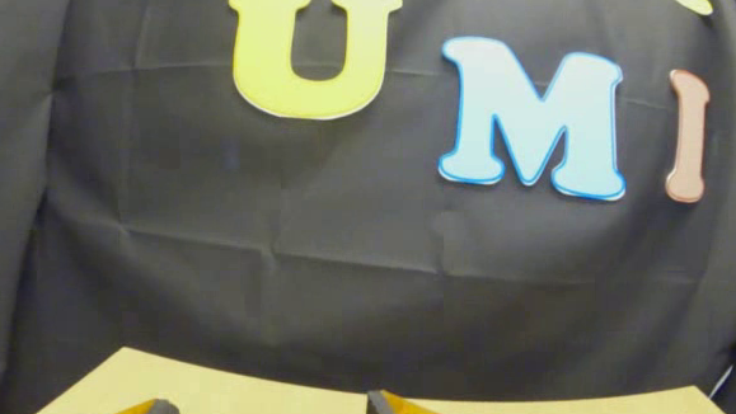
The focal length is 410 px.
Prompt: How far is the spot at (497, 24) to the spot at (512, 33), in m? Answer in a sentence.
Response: They're about 0.039 m apart.

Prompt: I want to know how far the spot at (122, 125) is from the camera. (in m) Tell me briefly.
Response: Estimated at 0.892 m.

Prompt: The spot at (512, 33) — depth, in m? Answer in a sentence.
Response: The spot at (512, 33) sits about 0.794 m away.

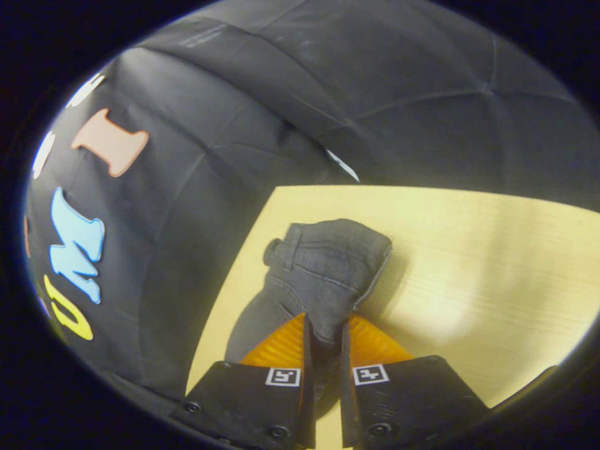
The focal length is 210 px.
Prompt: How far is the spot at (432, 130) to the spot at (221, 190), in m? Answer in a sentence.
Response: They're about 0.591 m apart.

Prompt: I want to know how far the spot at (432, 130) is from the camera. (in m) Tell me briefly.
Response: Estimated at 0.322 m.

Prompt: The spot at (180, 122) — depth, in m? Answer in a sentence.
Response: The spot at (180, 122) sits about 0.444 m away.

